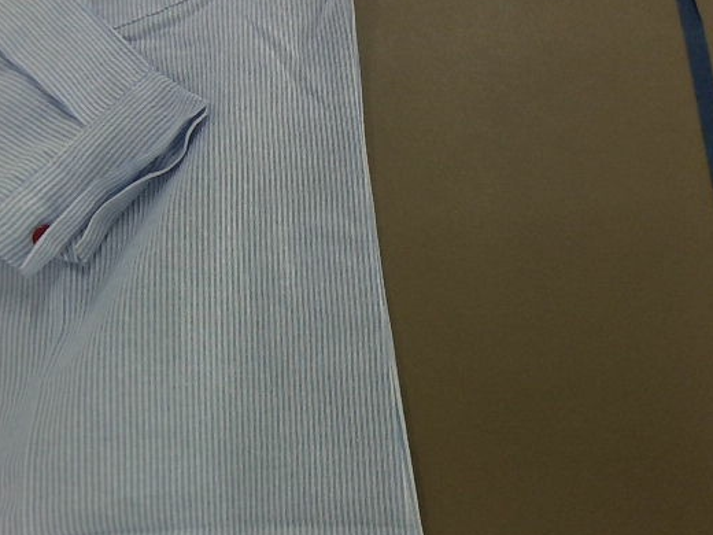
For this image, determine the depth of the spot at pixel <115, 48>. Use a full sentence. The camera sees the spot at pixel <115, 48> at a depth of 309 mm.
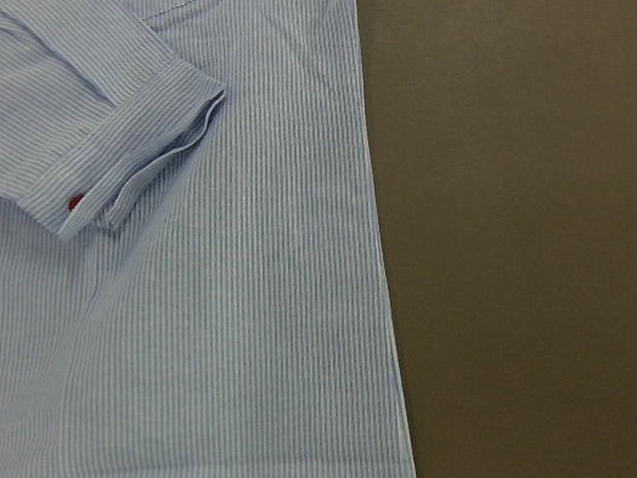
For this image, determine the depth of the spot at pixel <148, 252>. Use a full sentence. The camera sees the spot at pixel <148, 252> at a depth of 286 mm.
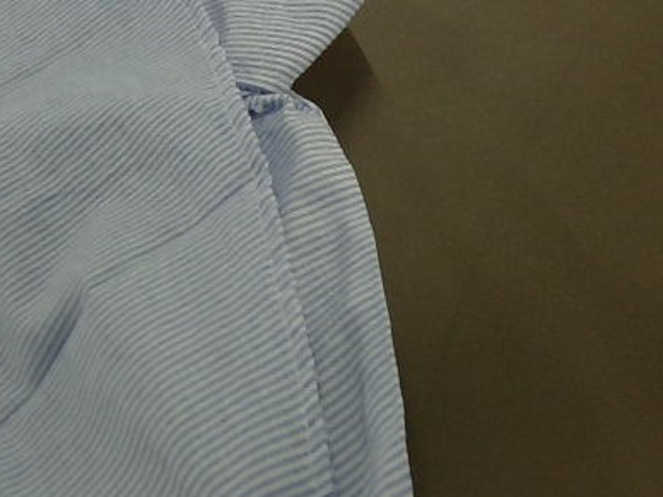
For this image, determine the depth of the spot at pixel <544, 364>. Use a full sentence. The camera sees the spot at pixel <544, 364> at a depth of 254 mm.
